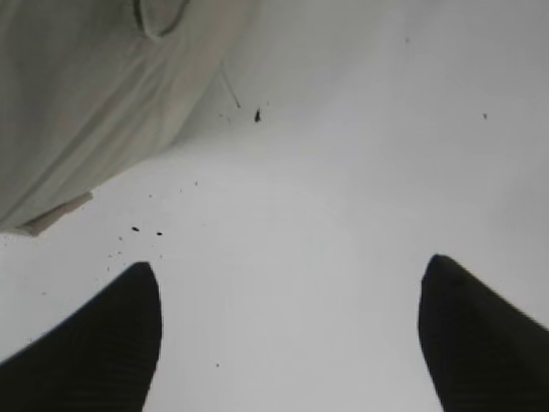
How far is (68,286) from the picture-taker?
0.223 m

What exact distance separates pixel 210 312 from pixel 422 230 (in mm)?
93

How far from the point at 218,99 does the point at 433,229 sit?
95 mm

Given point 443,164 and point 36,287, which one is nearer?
point 443,164

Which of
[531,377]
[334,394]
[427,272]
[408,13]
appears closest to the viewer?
[531,377]

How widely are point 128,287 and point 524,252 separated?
13.9 cm

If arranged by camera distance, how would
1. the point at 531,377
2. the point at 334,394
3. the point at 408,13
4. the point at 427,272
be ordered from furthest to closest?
the point at 334,394, the point at 408,13, the point at 427,272, the point at 531,377

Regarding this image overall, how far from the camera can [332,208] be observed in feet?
0.620

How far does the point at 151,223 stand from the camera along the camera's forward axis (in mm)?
209

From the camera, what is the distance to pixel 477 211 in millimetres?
176

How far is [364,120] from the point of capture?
0.179m

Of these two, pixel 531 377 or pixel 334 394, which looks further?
pixel 334 394

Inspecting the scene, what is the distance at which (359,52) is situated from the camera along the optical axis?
17.5cm

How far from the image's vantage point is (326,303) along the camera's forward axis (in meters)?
0.197

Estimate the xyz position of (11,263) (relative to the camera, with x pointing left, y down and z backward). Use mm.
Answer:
(117, 26, -229)

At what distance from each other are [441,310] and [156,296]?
0.213ft

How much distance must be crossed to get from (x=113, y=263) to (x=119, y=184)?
3.4 centimetres

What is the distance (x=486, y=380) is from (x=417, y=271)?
0.103 meters

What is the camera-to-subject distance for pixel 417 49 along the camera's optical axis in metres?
0.170

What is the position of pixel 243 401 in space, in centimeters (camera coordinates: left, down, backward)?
(1.3, 8.3, -21.6)

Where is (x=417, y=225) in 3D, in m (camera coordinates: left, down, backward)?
(-0.053, 0.007, -0.183)

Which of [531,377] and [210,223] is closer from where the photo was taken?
[531,377]

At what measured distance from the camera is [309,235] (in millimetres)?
193
